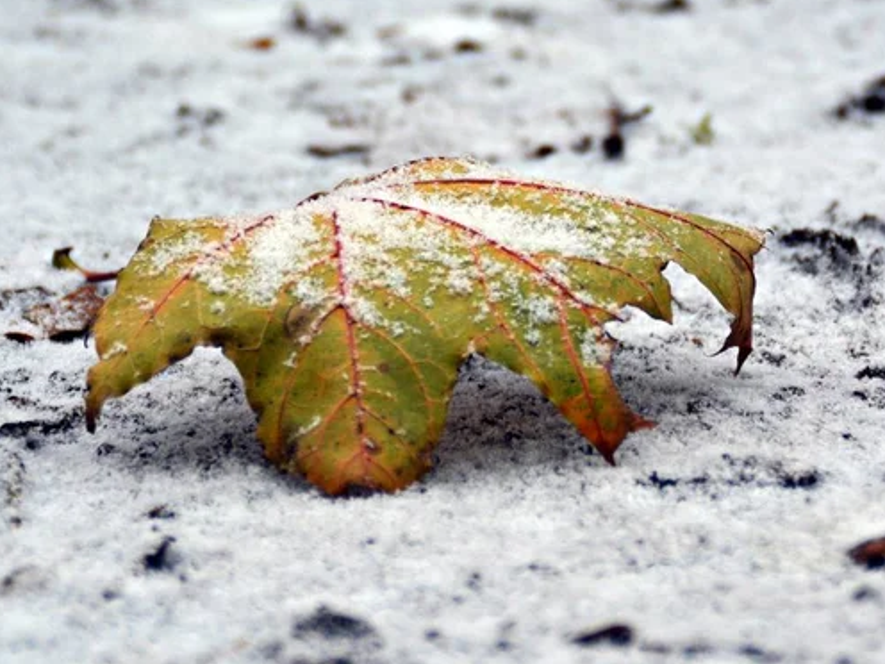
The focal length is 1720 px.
The camera sees the dry plant fragment @ (413, 309) at a depth of 0.339 m.
